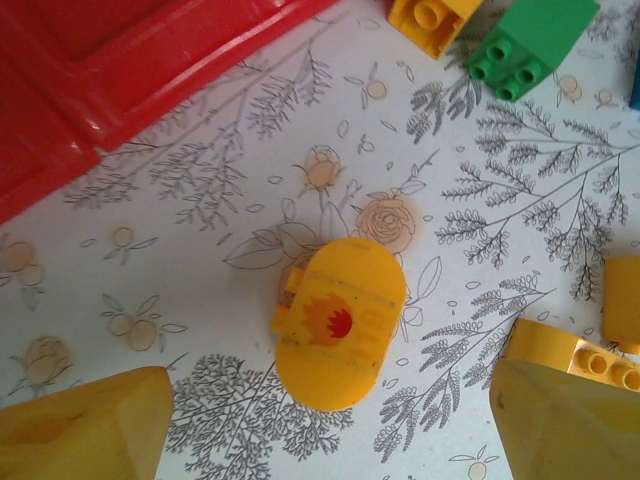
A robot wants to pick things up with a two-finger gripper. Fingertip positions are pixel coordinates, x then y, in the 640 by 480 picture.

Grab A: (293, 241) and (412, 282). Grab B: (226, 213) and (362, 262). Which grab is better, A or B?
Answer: A

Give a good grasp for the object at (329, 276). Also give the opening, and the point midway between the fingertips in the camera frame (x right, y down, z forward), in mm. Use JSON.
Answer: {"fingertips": [[265, 292], [401, 341]], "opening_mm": 61, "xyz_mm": [4, 32, 163]}

